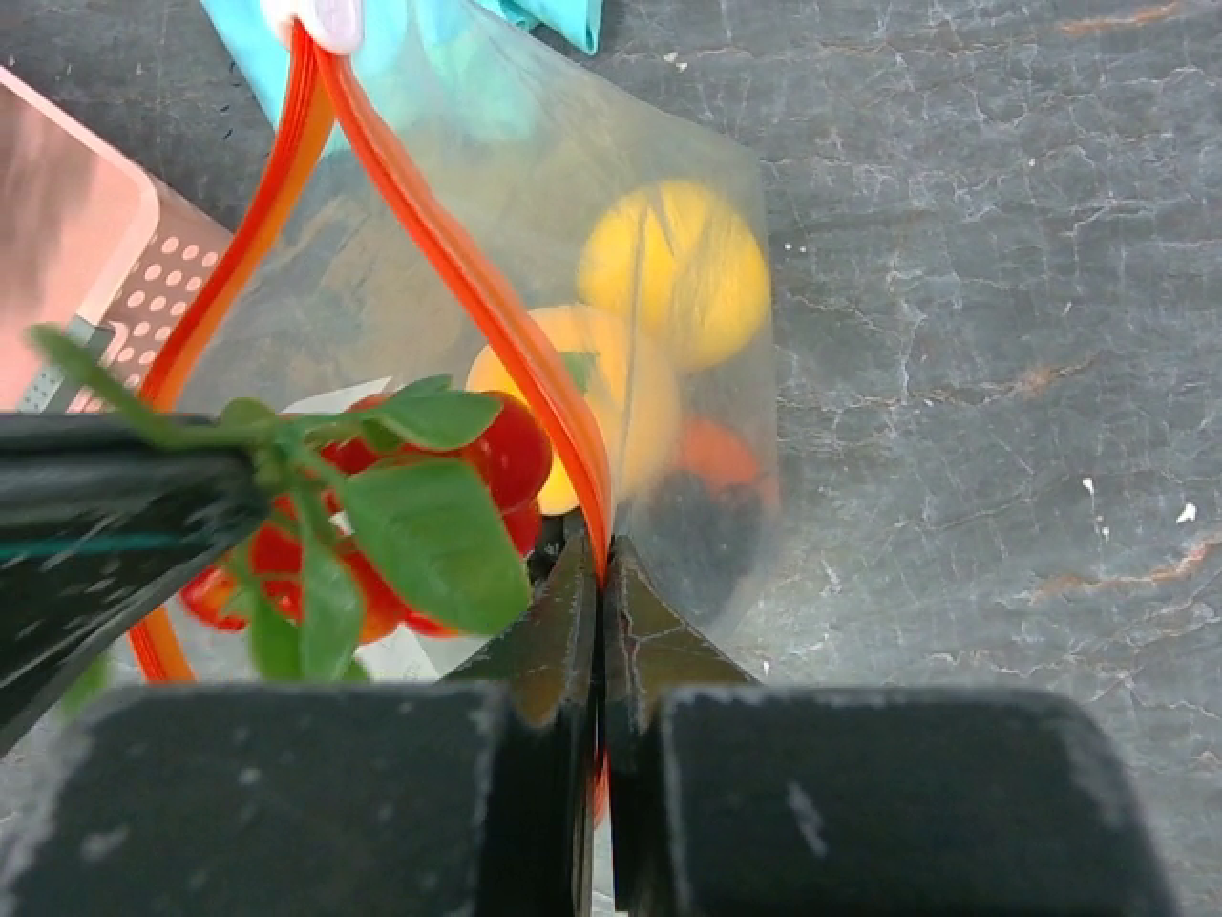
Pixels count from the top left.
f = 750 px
- distance from camera to the bag at (x=545, y=239), in cm? Number only.
= 36.9
- what depth is the yellow fruit at (x=673, y=256) at
Give it in cm. Number only.
= 35.8
- How wide does the yellow fruit at (x=673, y=256) measure, in cm? Number only.
= 9.3
